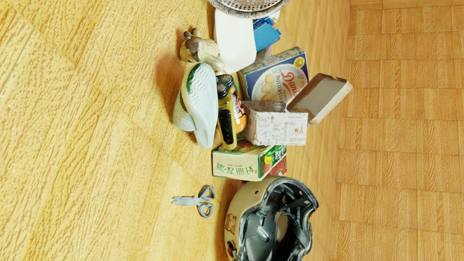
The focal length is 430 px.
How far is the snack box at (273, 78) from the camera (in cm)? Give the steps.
Edge pixels: (238, 75), (308, 75)
True size parallel to the image plane ≈ 18.7 cm
Size in pixels = 308 - 238 = 70 px
Distance from the camera = focal length × true size / size in pixels = 430 × 18.7 / 70 = 114.9 cm
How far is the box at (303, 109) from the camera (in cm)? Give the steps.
Edge pixels: (242, 132), (349, 92)
True size parallel to the image plane ≈ 27.5 cm
Size in pixels = √((349 - 242)² + (132 - 92)²) = 114 px
Distance from the camera = focal length × true size / size in pixels = 430 × 27.5 / 114 = 103.7 cm
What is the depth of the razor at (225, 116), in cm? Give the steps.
Edge pixels: (224, 74), (228, 149)
True size parallel to the image plane ≈ 16.0 cm
Size in pixels = √((228 - 224)² + (149 - 74)²) = 75 px
Distance from the camera = focal length × true size / size in pixels = 430 × 16.0 / 75 = 91.7 cm
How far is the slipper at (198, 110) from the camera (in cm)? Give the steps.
Edge pixels: (211, 68), (197, 144)
True size parallel to the image plane ≈ 14.3 cm
Size in pixels = √((211 - 197)² + (144 - 68)²) = 77 px
Distance from the camera = focal length × true size / size in pixels = 430 × 14.3 / 77 = 79.9 cm
